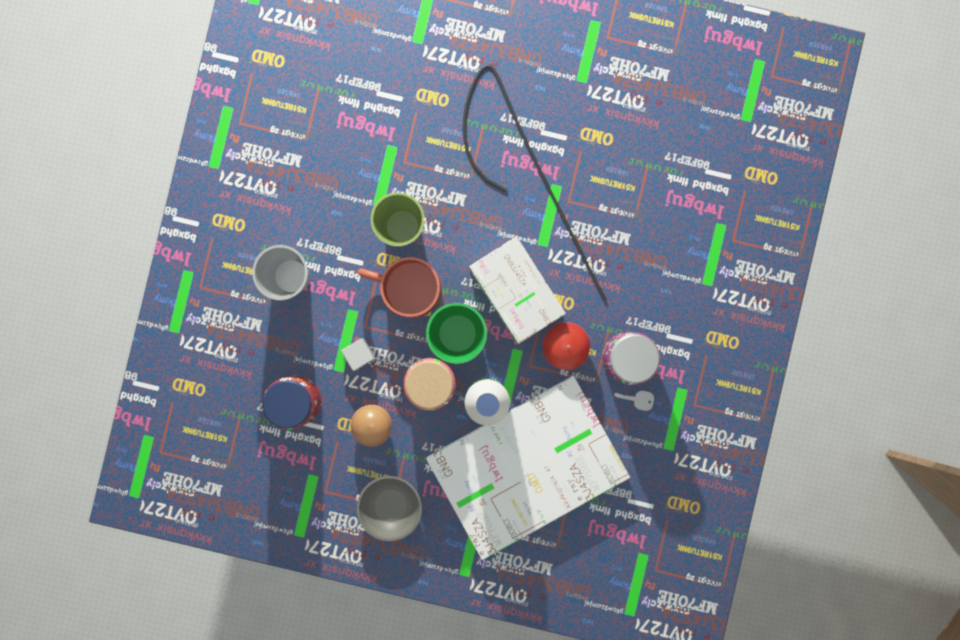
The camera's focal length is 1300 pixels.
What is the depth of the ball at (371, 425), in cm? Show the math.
Real span ≈ 5.4 cm
Edge pixels: (371, 405), (371, 445)
Span in pixels = 445 - 405 = 40 px
Depth = focal length * real span / span in pixels = 1300 * 5.4 / 40 = 175.5 cm
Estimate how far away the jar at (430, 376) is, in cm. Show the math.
Real span ≈ 6.7 cm
Edge pixels: (430, 358), (430, 409)
Span in pixels = 409 - 358 = 51 px
Depth = focal length * real span / span in pixels = 1300 * 6.7 / 51 = 170.8 cm
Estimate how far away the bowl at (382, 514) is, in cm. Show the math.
Real span ≈ 8.7 cm
Edge pixels: (366, 531), (411, 486)
Span in pixels = sqrt((411 - 366)^2 + (531 - 486)^2) = 64 px
Depth = focal length * real span / span in pixels = 1300 * 8.7 / 64 = 176.7 cm
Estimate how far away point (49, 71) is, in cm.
276.3
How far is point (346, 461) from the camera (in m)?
1.80
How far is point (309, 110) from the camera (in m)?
1.81
